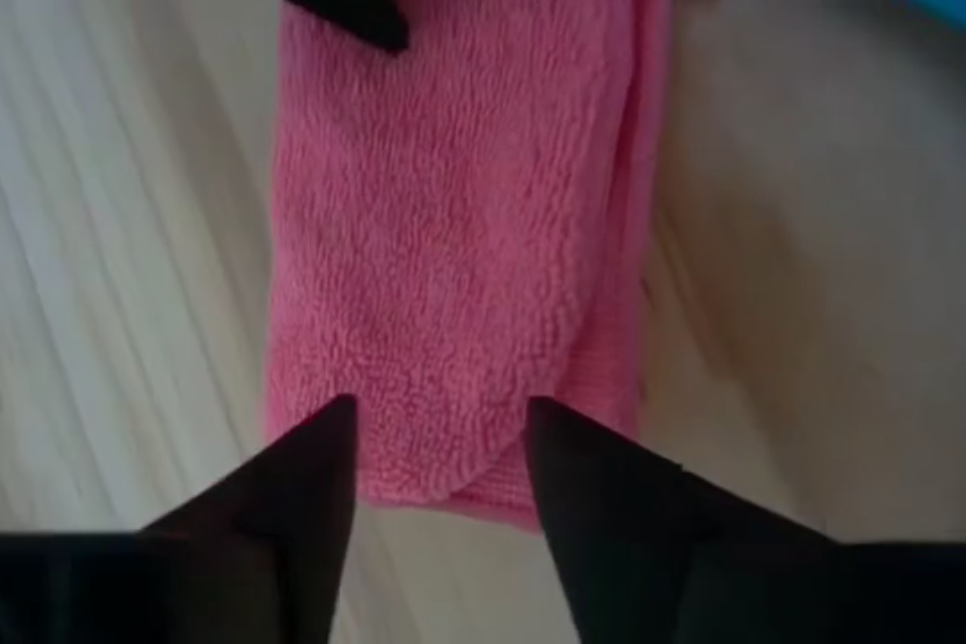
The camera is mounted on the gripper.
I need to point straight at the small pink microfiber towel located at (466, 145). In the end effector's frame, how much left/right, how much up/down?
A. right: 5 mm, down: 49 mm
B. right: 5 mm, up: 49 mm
B
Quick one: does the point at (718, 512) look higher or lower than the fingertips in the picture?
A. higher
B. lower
B
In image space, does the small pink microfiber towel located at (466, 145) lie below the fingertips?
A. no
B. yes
A
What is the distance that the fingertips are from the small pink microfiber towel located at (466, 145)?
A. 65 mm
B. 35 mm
A
